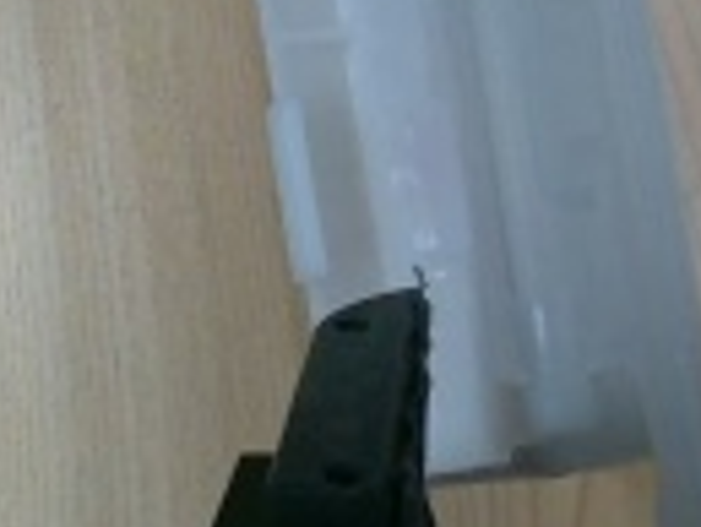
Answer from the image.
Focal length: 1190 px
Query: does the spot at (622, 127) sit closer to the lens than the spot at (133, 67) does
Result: yes
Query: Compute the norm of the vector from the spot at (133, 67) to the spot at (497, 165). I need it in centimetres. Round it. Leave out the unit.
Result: 13
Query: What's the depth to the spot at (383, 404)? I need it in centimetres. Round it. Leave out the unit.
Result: 8
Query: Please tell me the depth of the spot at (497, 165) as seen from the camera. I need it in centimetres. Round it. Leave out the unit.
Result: 7
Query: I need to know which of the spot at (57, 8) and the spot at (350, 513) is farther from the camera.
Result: spot at (57, 8)
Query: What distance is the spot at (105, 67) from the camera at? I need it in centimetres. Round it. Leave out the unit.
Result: 19
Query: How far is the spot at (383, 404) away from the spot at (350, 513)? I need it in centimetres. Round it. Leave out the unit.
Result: 1
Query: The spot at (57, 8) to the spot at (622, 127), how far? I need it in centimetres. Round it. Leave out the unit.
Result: 15
